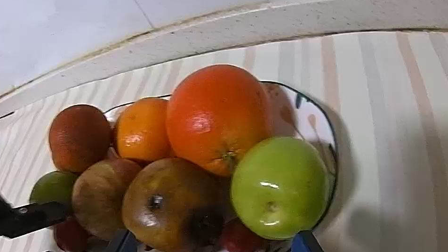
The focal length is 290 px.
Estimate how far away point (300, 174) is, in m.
0.135
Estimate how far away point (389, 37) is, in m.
0.235
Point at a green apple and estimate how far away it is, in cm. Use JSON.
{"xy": [278, 185], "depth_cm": 13.6}
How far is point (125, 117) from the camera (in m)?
0.228
